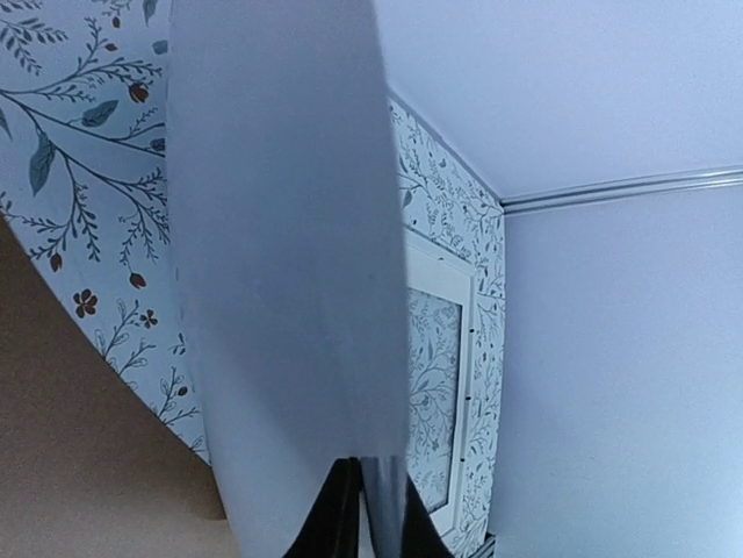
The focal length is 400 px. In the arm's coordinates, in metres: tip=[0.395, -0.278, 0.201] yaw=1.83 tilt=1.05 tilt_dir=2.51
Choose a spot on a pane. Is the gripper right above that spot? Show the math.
Pane: at (434, 316)
Spot straight below the gripper: (120, 380)
Error right in the image ≈ 0.399 m
Error up in the image ≈ 0.048 m
Image right, in the arm's axes = (cos(yaw), sin(yaw)) = (cos(1.83), sin(1.83)) = (-0.256, 0.967)
Image up, in the arm's axes = (-sin(yaw), cos(yaw)) = (-0.967, -0.256)
Move = error right × image right + error up × image up = 0.399 × (-0.256, 0.967) + 0.048 × (-0.967, -0.256) = (-0.149, 0.374) m
New position = tip + move = (0.395, -0.278) + (-0.149, 0.374) = (0.246, 0.096) m
Length of the move = √((-0.149)² + 0.374²) = 0.403 m
Lined up (within 0.02 m)? 0.403 ≥ 0.02, so no
